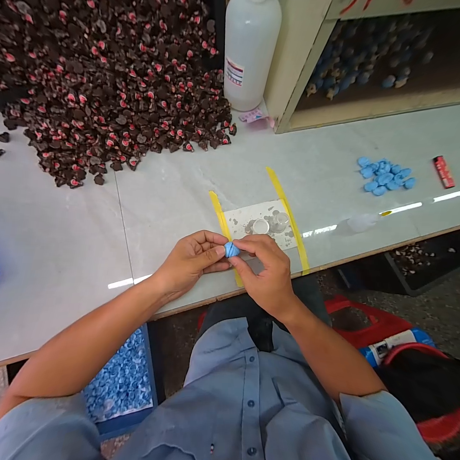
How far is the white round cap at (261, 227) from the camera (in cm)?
39.4
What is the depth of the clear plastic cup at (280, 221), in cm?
38.3
